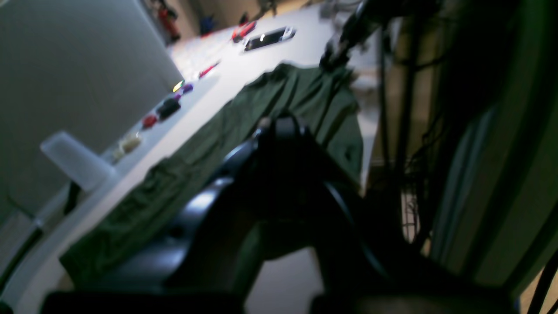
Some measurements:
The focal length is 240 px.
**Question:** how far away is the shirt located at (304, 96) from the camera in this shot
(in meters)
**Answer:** 0.541 meters, roughly.

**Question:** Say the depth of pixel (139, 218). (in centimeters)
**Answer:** Estimated at 43.6 centimeters.

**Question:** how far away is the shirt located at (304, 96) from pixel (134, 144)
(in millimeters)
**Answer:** About 517 millimeters apart.

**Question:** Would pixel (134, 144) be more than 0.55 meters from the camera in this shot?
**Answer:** yep

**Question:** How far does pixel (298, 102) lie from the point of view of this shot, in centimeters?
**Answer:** About 53.2 centimeters from the camera.

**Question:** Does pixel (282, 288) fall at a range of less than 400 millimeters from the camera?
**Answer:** yep

